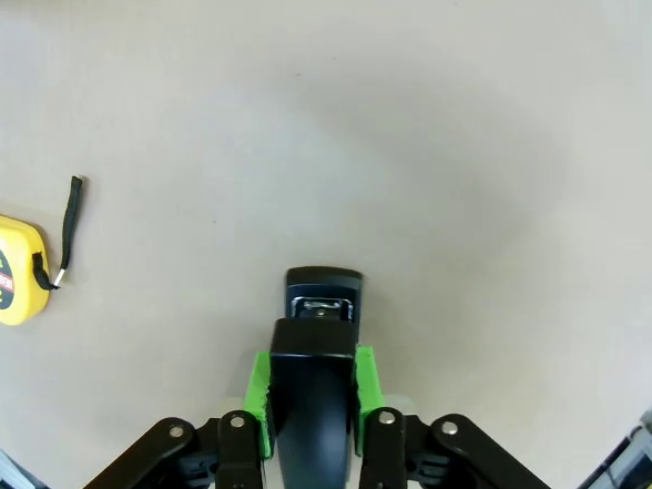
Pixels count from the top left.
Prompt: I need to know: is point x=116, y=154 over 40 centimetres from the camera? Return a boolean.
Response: false

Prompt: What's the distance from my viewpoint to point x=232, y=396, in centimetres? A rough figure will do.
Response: 19

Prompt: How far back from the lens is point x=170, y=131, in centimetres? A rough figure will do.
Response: 16

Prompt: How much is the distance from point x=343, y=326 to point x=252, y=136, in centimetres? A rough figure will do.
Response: 9

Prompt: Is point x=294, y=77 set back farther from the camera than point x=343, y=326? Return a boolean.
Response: true

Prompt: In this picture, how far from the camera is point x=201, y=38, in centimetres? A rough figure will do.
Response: 15

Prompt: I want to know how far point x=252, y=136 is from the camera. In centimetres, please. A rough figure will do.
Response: 16

